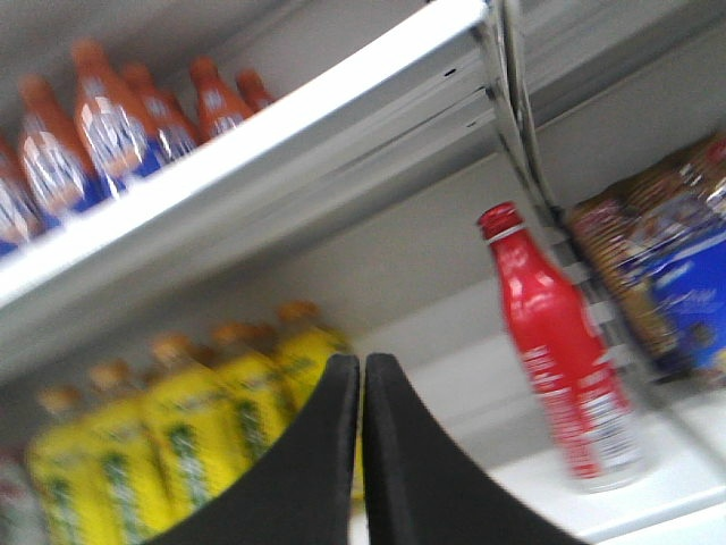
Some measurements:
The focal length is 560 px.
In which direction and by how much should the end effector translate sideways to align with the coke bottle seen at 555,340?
4.9 in to the right
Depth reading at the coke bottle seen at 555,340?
14.2 in
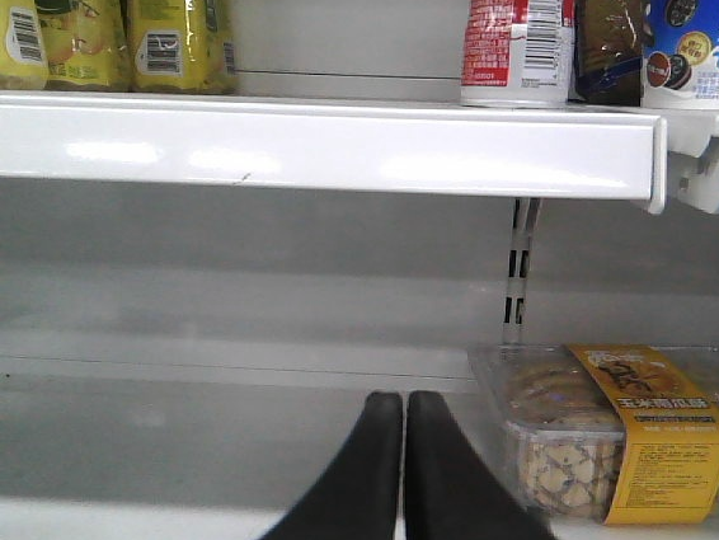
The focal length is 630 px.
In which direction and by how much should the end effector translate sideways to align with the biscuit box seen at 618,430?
5.5 in to the right
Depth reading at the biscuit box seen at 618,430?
16.2 in
